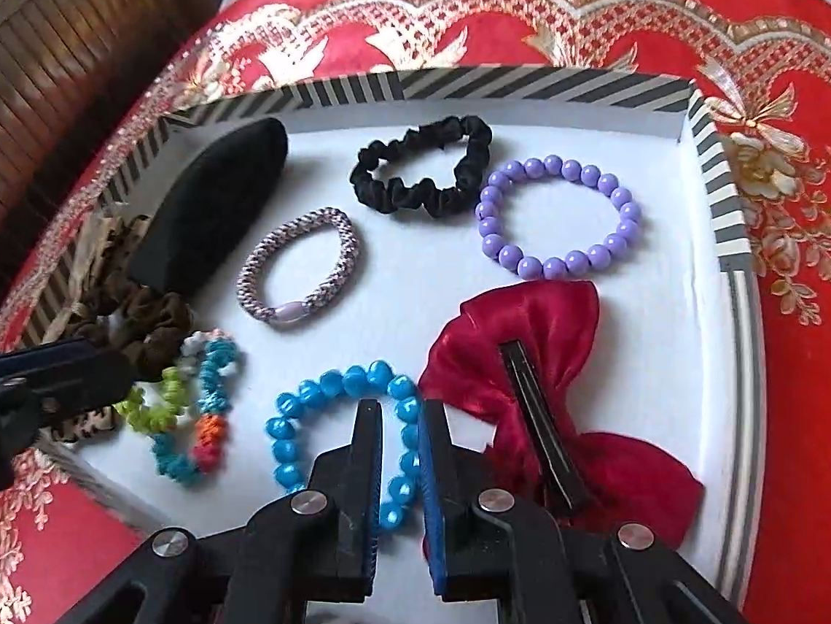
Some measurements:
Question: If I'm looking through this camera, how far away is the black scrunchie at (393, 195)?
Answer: 0.189 m

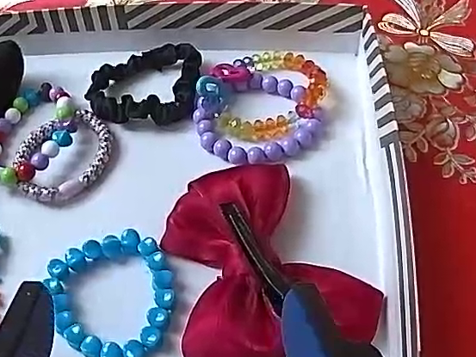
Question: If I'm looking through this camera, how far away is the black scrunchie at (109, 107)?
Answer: 0.289 m

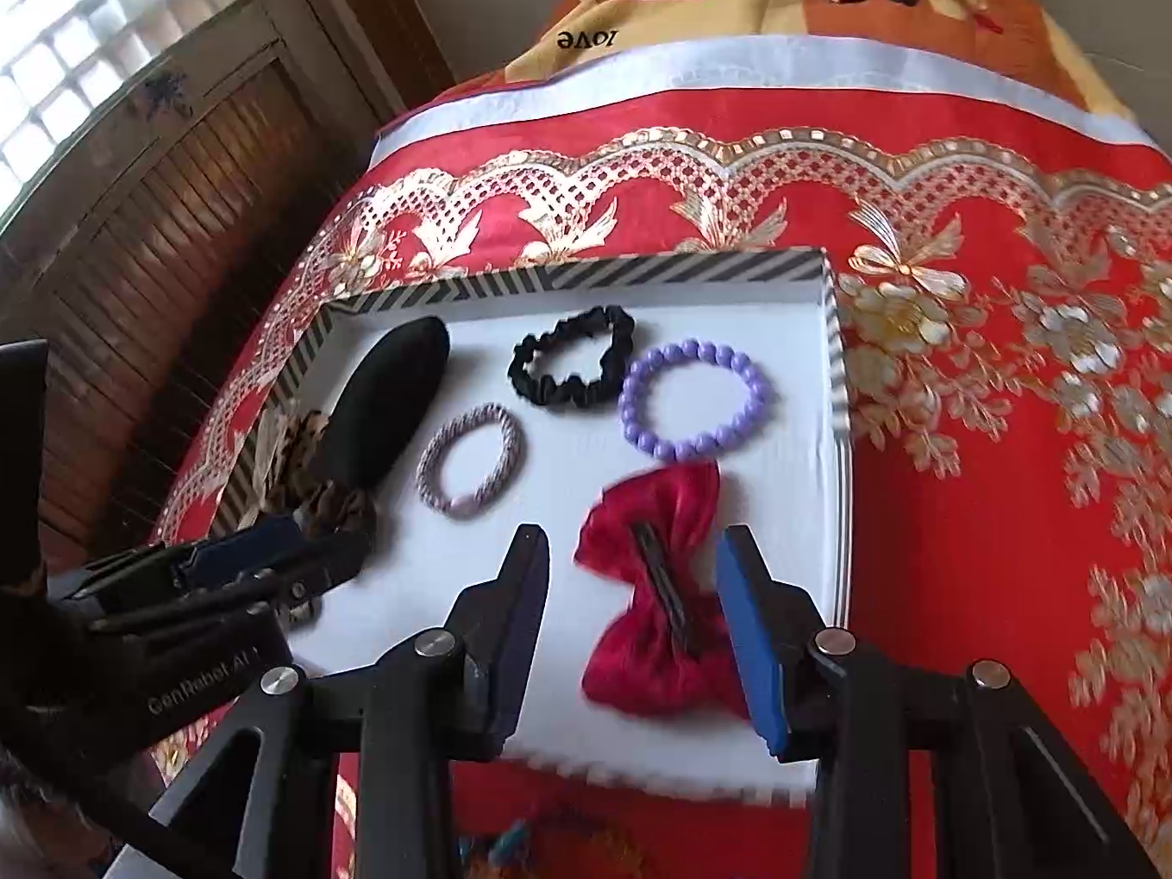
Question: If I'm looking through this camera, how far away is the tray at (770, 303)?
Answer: 0.258 m

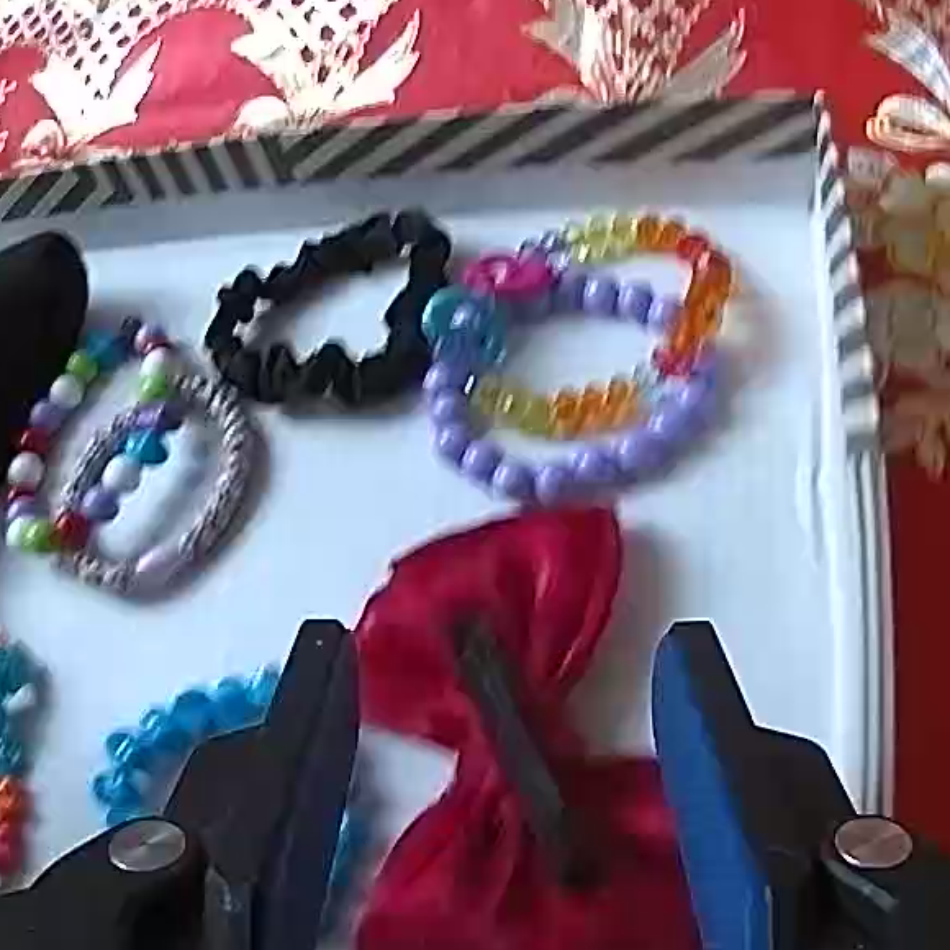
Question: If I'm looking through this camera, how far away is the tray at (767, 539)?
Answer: 0.201 m

